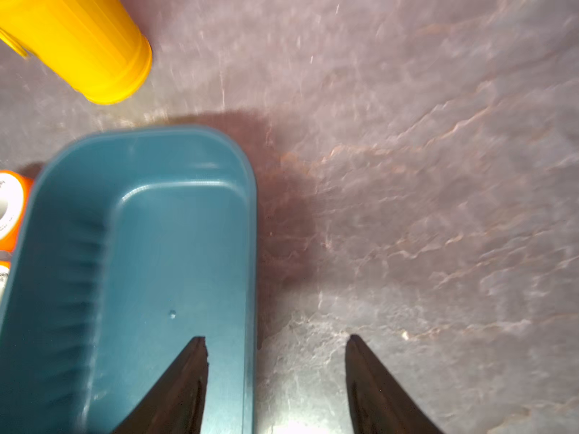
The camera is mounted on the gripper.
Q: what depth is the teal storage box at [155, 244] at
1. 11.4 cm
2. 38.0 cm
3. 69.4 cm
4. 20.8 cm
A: 4. 20.8 cm
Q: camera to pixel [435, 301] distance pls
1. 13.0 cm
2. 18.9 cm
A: 2. 18.9 cm
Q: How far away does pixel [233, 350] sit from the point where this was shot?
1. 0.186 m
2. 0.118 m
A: 1. 0.186 m
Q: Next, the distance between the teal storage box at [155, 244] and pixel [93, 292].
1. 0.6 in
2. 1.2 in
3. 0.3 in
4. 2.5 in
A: 4. 2.5 in
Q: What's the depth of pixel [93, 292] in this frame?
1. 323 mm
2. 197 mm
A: 2. 197 mm
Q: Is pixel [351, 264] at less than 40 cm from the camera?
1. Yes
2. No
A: 1. Yes
